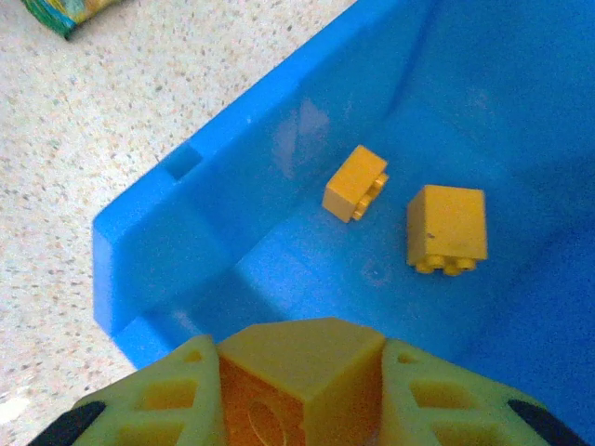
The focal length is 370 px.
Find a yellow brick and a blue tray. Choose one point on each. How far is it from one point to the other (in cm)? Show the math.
Yellow brick: pixel (360, 178), depth ≈ 19.8 cm
Blue tray: pixel (471, 93), depth ≈ 20.9 cm
Difference across the image ≈ 8.4 cm
Depth difference = 20.9 − 19.8 = 1.1 cm
Straight-line distance = √(difference across the image² + depth difference²) = √(8.4² + 1.1²) = 8.5 cm
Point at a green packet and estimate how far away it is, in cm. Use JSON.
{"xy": [60, 16], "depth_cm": 25.0}
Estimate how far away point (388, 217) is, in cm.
22.4
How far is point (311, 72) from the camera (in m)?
0.125
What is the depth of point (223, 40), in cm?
26.4
